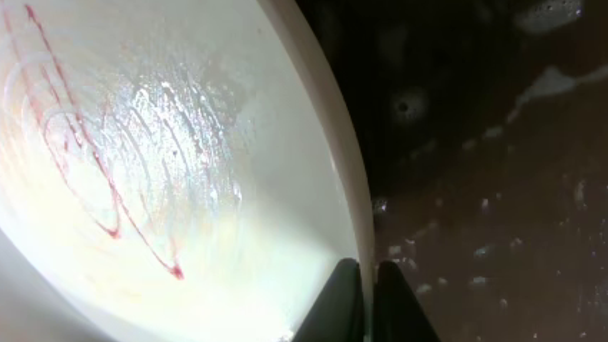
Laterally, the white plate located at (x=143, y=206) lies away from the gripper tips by 62 millimeters to the left.
